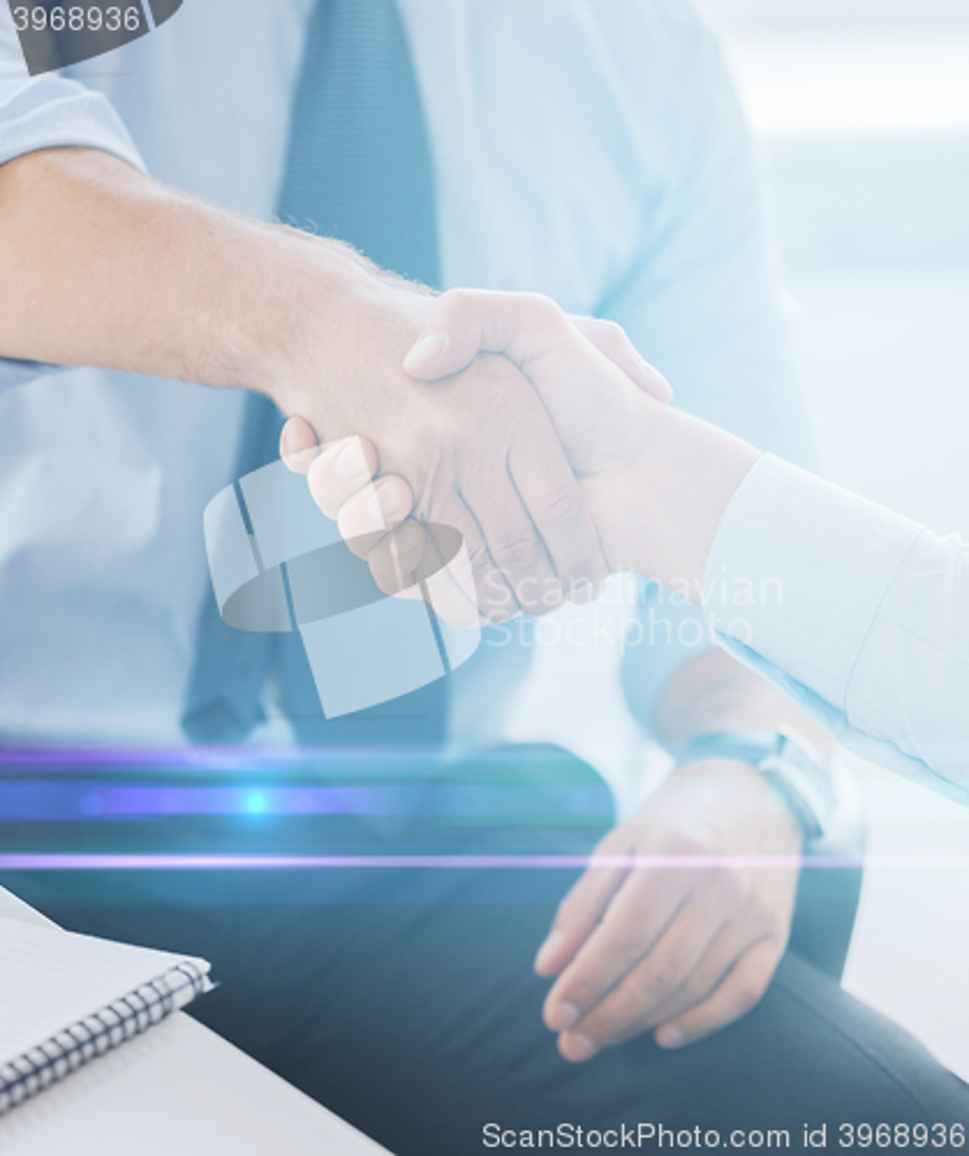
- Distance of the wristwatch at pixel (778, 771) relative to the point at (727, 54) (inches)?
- 11.5 inches.
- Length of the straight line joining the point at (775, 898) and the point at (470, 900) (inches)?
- 4.8 inches.
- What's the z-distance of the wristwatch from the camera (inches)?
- 18.6 inches.
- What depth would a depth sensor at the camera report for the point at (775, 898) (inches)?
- 16.9 inches.
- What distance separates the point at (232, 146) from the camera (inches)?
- 16.7 inches.
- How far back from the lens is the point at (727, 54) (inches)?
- 16.7 inches.
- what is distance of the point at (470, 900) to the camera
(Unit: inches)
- 17.7 inches.
